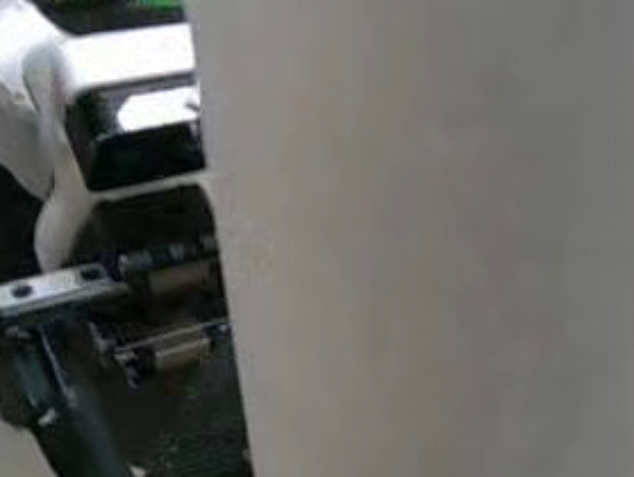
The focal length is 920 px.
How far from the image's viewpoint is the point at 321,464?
0.052 m

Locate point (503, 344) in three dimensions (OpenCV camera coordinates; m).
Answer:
(0.010, 0.006, 0.048)

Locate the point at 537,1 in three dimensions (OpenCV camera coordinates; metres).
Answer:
(0.010, -0.011, 0.043)

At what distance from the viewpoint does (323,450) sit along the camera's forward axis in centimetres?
5.2

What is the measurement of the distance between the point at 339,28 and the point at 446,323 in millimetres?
16

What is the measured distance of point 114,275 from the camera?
215 millimetres

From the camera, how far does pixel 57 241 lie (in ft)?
0.748

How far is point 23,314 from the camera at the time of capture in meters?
0.207

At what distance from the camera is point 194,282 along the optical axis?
0.704ft

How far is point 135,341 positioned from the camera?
21.3 cm

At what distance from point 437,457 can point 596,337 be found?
0.011 meters

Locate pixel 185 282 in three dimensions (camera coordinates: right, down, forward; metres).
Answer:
(-0.029, 0.010, 0.215)

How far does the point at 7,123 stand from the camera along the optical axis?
30.2 cm

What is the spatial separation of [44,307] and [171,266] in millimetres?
29

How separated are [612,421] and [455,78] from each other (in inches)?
0.78

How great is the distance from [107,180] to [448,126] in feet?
0.564

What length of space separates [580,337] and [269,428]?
19mm

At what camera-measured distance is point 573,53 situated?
0.044 m
